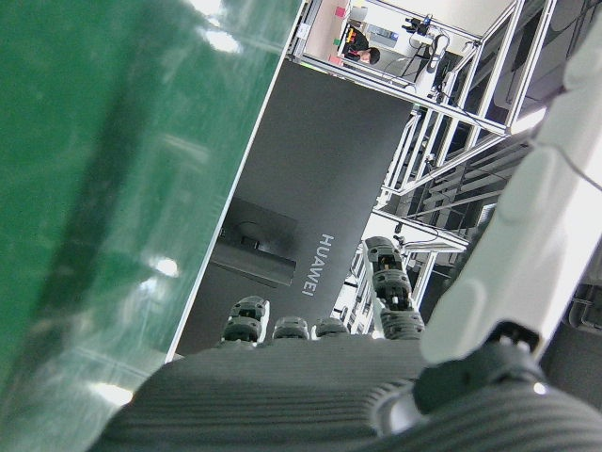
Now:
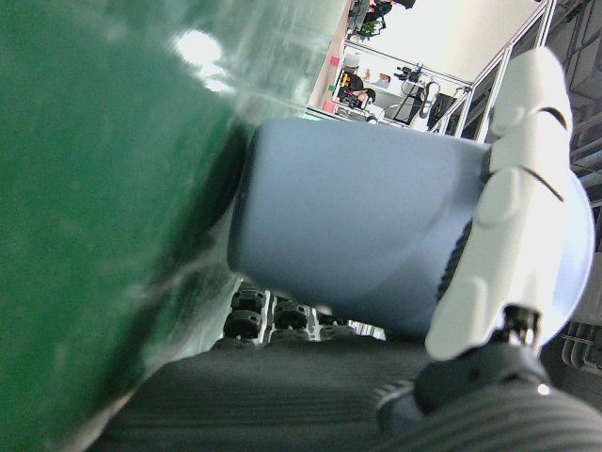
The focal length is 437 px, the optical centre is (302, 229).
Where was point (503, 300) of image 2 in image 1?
moved
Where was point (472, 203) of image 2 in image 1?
out of view
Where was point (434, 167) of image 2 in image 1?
out of view
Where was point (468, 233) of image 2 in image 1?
on the gripper
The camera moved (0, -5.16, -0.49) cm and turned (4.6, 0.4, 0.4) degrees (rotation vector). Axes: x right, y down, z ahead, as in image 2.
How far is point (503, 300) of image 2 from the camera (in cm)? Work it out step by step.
Match in image 1: it moved, so can't triangulate
Depth by eye ≈ 7.3 cm
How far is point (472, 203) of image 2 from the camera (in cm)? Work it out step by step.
Match in image 1: out of view, so can't triangulate
Depth by eye ≈ 11.6 cm
